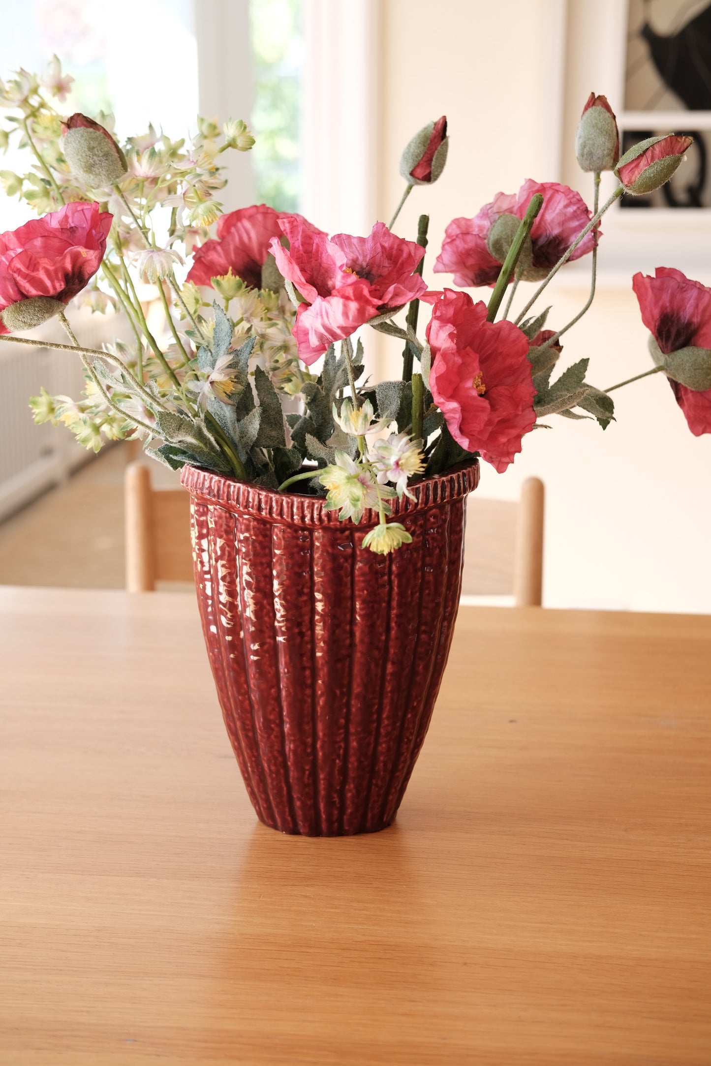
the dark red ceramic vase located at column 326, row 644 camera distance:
109.6cm
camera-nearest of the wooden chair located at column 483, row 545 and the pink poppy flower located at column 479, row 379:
the pink poppy flower
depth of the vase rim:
106.1cm
